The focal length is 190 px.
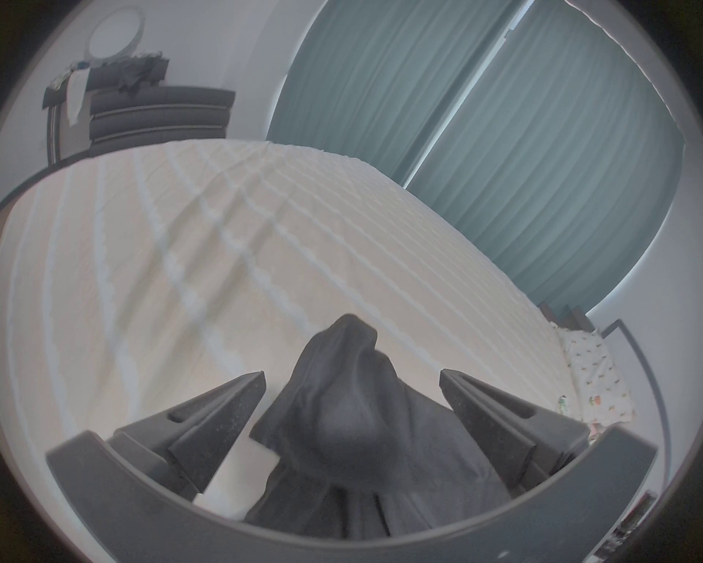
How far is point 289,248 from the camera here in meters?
0.240

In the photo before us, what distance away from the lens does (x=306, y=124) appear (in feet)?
4.624

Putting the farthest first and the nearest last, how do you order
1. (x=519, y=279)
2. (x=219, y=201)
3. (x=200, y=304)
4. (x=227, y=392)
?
(x=519, y=279) > (x=219, y=201) > (x=200, y=304) > (x=227, y=392)

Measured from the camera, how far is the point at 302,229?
0.925ft

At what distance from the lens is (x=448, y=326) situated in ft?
0.957

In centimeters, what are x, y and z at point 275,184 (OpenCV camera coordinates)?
(-15.0, -19.5, 34.4)

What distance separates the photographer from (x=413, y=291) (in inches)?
12.14

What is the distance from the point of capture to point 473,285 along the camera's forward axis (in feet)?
1.595

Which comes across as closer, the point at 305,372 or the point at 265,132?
the point at 305,372

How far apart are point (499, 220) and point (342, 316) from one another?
1411 millimetres

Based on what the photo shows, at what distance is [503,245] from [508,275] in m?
0.234

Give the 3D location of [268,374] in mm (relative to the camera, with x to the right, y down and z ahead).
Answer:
(-64, 73, 133)

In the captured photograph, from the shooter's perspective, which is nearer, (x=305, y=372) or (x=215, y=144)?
(x=305, y=372)

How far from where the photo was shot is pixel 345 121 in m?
1.253

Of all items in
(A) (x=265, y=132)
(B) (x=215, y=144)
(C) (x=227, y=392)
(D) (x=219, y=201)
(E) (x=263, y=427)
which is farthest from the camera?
(A) (x=265, y=132)

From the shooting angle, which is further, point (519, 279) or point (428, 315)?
point (519, 279)

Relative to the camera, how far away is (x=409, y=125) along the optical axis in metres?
1.058

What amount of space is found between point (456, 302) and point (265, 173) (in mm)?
488

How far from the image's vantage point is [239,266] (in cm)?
18.4

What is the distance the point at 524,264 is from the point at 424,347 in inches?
56.65

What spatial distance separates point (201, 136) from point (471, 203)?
7.246ft

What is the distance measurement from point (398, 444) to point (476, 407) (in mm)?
108

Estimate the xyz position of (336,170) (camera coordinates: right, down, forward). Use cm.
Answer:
(-4.7, -39.3, 61.6)
